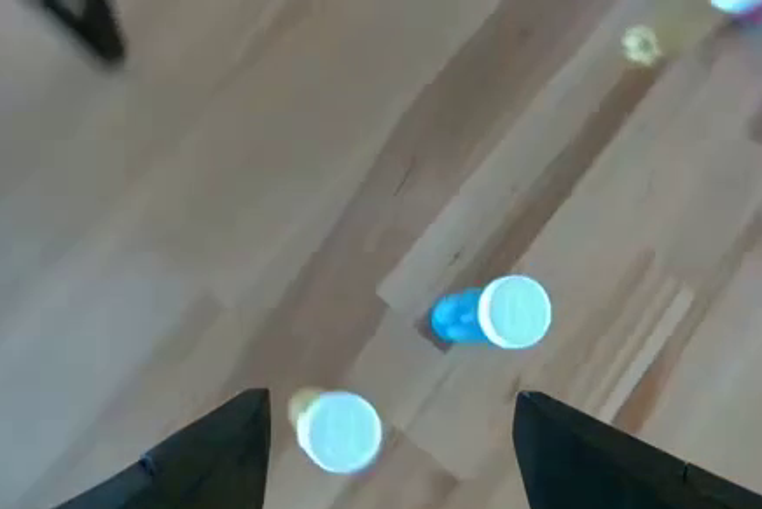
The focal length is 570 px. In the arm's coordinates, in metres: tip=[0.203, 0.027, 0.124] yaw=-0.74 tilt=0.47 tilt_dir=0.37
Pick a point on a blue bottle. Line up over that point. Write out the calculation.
Blue bottle: at (493, 315)
Where the gripper would land: (328, 392)
Gap right in the picture ≈ 0.061 m
Gap up in the picture ≈ 0.027 m
Picture right, in the arm's axes = (cos(yaw), sin(yaw)) = (cos(-0.74), sin(-0.74)) = (0.738, -0.674)
Picture up, in the arm's axes = (-sin(yaw), cos(yaw)) = (0.674, 0.738)
Move = gap right × picture right + gap up × picture up = 0.061 × (0.738, -0.674) + 0.027 × (0.674, 0.738) = (0.063, -0.021) m
Target = tip + move = (0.203, 0.027) + (0.063, -0.021) = (0.266, 0.006) m
Distance to move = √(0.063² + (-0.021)²) = 0.066 m
Lined up before moving (within 0.02 m)? 0.066 ≥ 0.02, so no
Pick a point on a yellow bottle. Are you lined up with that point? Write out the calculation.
Yellow bottle: at (341, 431)
Where the gripper would land: (328, 392)
Gap right in the picture ≈ 0.005 m
Gap up in the picture ≈ -0.013 m
Picture right, in the arm's axes = (cos(yaw), sin(yaw)) = (cos(-0.74), sin(-0.74)) = (0.738, -0.674)
Picture up, in the arm's axes = (-sin(yaw), cos(yaw)) = (0.674, 0.738)
Move = gap right × picture right + gap up × picture up = 0.005 × (0.738, -0.674) + (-0.013) × (0.674, 0.738) = (-0.005, -0.013) m
Target = tip + move = (0.203, 0.027) + (-0.005, -0.013) = (0.198, 0.014) m
Distance to move = √((-0.005)² + (-0.013)²) = 0.014 m
Lined up (within 0.02 m)? 0.014 < 0.02, so yes
